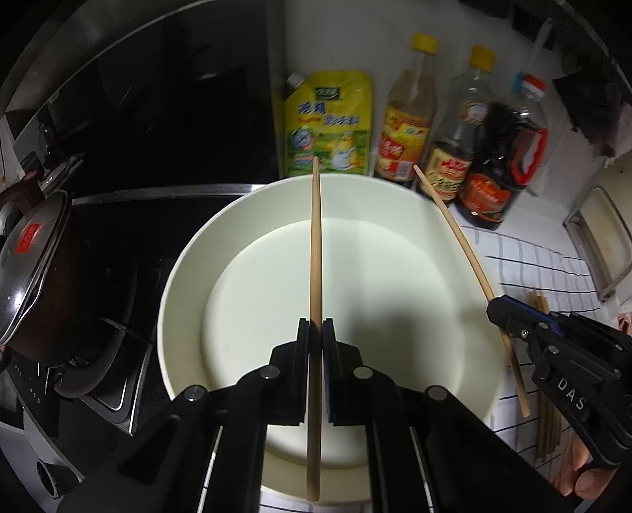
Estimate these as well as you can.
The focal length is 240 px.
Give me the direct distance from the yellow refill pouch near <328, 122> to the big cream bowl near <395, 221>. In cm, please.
17.6 centimetres
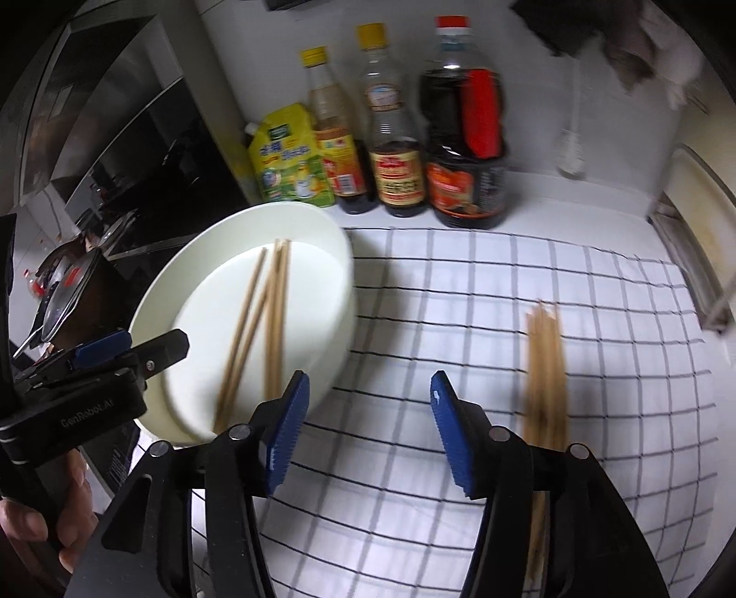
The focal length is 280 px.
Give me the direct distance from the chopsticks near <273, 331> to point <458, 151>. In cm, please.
26.5 centimetres
